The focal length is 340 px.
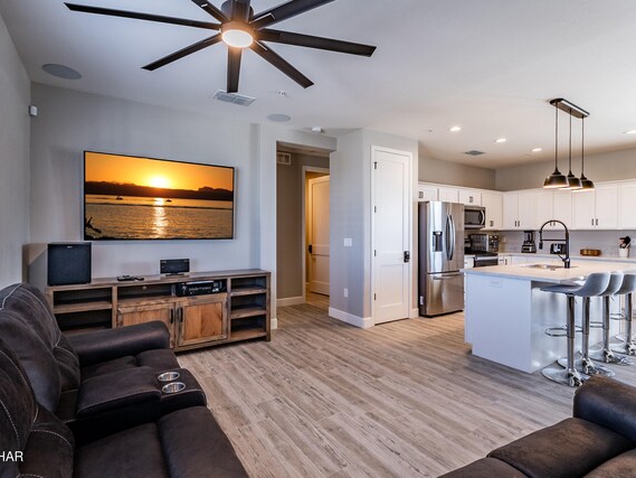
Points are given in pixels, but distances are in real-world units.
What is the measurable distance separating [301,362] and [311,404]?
851mm

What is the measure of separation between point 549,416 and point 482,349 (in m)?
1.09

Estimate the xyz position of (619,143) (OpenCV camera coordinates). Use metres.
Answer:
(4.80, -1.52, 5.64)

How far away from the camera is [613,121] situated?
447 centimetres

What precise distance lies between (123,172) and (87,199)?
438mm

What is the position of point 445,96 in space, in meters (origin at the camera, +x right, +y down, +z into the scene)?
(1.34, -1.50, 3.64)

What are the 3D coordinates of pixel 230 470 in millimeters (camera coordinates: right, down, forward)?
(-276, 727, 1053)

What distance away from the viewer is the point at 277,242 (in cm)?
590

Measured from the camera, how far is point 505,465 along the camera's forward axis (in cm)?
110

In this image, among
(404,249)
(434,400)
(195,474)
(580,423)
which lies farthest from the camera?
(404,249)

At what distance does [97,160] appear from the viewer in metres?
3.35

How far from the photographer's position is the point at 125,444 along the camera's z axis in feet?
3.99

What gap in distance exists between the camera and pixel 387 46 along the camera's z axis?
2633 mm

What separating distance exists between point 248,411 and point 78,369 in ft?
3.80

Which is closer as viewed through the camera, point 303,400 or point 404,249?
point 303,400

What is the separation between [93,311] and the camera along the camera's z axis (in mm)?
3278

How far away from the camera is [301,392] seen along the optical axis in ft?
8.97

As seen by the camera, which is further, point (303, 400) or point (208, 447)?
point (303, 400)

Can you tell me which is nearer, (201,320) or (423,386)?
(423,386)

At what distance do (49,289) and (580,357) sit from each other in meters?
5.11

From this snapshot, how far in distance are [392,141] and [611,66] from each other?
2.47 metres

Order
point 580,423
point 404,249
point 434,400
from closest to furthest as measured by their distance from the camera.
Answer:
1. point 580,423
2. point 434,400
3. point 404,249

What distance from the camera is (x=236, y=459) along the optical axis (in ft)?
3.71
